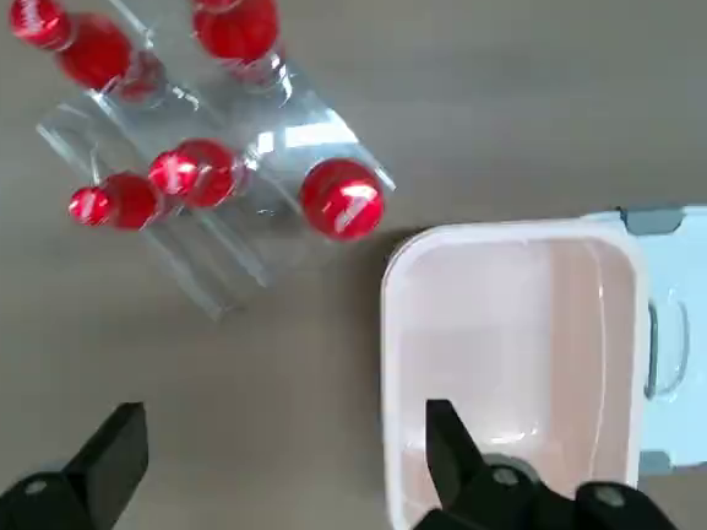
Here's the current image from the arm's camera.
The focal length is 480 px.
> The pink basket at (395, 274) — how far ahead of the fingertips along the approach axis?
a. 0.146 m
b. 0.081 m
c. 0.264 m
c. 0.264 m
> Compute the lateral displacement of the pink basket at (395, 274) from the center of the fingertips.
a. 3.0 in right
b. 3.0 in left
a. 3.0 in right
